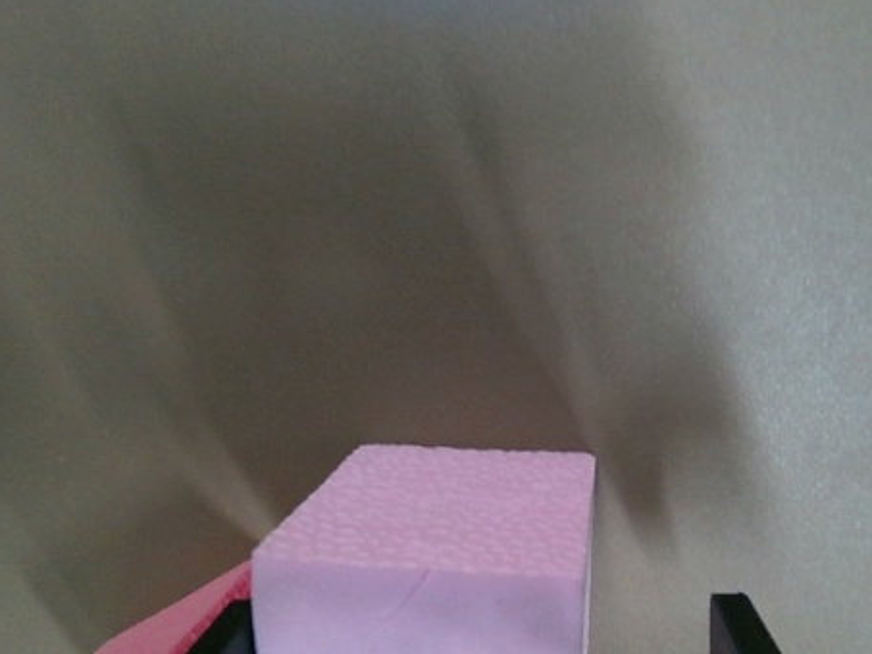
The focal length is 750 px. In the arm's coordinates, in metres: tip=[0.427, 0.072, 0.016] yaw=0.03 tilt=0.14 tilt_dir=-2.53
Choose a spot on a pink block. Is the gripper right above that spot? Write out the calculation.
Pink block: pixel (432, 622)
Spot straight below the gripper: (492, 604)
Error right in the picture ≈ -0.003 m
Error up in the picture ≈ 0.019 m (as if seen from straight overhead; perspective puts the point's pixel below the landing spot)
Picture right, in the arm's axes = (cos(yaw), sin(yaw)) = (cos(0.03), sin(0.03)) = (1.000, 0.030)
Picture up, in the arm's axes = (-sin(yaw), cos(yaw)) = (-0.030, 1.000)
Move = error right × picture right + error up × picture up = -0.003 × (1.000, 0.030) + 0.019 × (-0.030, 1.000) = (-0.004, 0.019) m
New position = tip + move = (0.427, 0.072) + (-0.004, 0.019) = (0.423, 0.091) m
Length of the move = √((-0.004)² + 0.019²) = 0.019 m
Lined up (within 0.02 m)? 0.019 < 0.02, so yes
